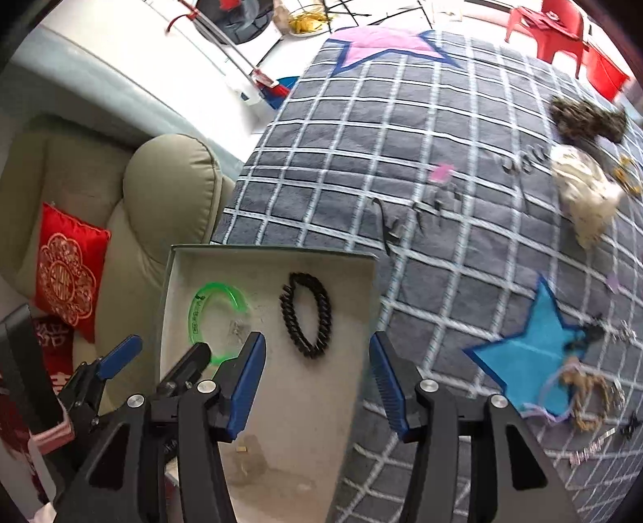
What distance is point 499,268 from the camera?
5.99 inches

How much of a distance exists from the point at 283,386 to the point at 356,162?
0.20m

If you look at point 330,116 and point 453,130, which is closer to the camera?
point 453,130

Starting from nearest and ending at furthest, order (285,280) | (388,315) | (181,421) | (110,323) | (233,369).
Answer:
(181,421), (233,369), (388,315), (285,280), (110,323)

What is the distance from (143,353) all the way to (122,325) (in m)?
0.09

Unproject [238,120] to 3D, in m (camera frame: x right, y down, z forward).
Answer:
(-0.375, -0.655, 0.985)

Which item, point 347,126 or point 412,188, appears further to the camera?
point 347,126

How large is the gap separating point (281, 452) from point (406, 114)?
0.34 m

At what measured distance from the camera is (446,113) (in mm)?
191

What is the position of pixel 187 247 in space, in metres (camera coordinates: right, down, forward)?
(-0.132, -0.015, 0.223)

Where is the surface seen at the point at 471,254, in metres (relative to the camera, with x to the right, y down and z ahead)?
(0.111, -0.006, 0.162)

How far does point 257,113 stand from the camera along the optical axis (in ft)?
3.56

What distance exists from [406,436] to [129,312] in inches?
23.41

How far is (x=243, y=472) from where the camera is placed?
18.0 centimetres

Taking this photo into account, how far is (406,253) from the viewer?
18.0 cm

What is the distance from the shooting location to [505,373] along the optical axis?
134mm

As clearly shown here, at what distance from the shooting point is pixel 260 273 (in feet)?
0.70

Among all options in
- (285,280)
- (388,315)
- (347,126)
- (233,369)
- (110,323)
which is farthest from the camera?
(110,323)

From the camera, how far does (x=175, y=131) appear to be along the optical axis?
638 millimetres

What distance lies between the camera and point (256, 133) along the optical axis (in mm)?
1076

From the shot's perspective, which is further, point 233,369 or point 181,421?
point 233,369

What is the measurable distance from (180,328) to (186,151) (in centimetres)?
35.0

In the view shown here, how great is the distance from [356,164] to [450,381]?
19.3 cm
